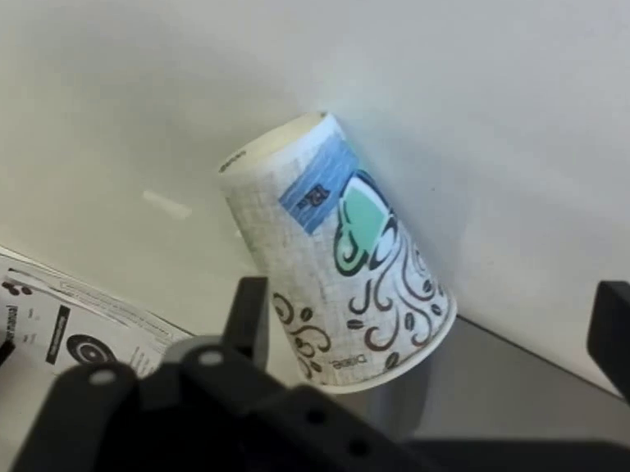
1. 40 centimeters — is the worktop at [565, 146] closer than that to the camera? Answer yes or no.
yes
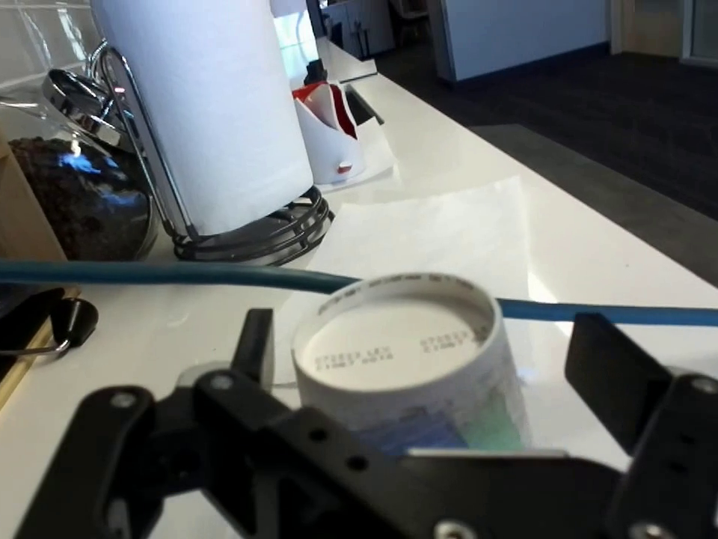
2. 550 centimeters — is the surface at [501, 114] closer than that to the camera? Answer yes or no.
yes
